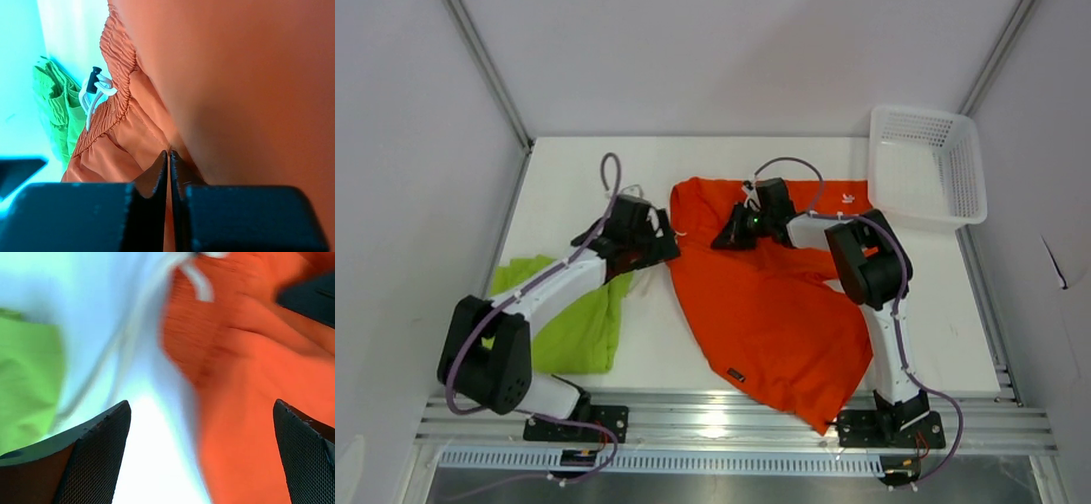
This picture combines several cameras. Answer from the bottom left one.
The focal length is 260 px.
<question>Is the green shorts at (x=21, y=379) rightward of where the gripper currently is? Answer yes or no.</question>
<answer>No.</answer>
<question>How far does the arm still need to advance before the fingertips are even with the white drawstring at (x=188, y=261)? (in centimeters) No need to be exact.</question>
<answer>Approximately 12 centimeters.</answer>
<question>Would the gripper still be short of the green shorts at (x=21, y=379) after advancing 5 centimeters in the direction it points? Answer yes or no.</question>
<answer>No.</answer>
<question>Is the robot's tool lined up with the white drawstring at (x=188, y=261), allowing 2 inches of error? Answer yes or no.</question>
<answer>Yes.</answer>
